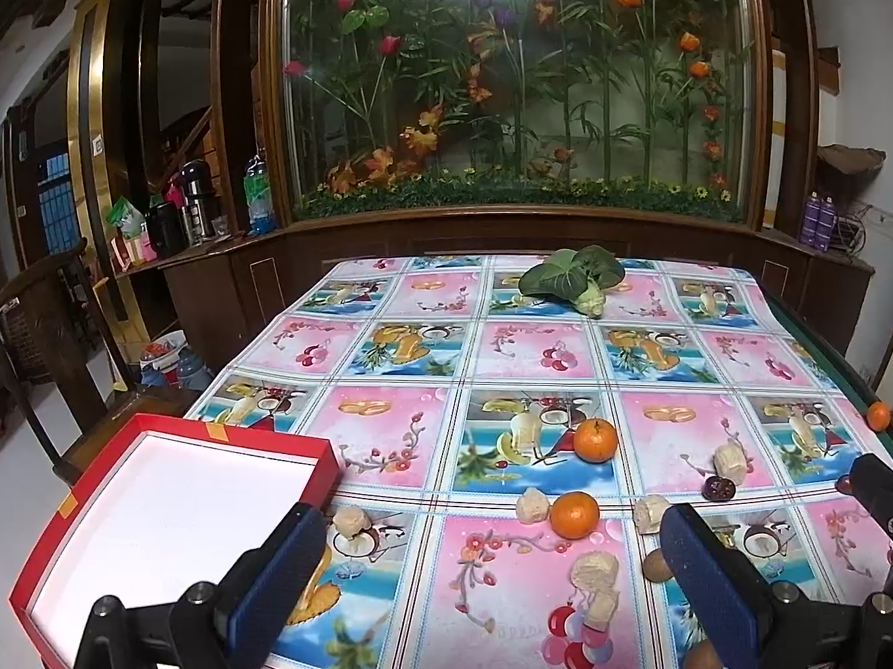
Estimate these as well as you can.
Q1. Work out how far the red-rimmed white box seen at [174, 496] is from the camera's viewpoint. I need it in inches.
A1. 10.0 inches

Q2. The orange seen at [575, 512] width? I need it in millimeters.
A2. 32 millimeters

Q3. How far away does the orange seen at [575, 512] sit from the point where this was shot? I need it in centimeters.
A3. 24.4 centimeters

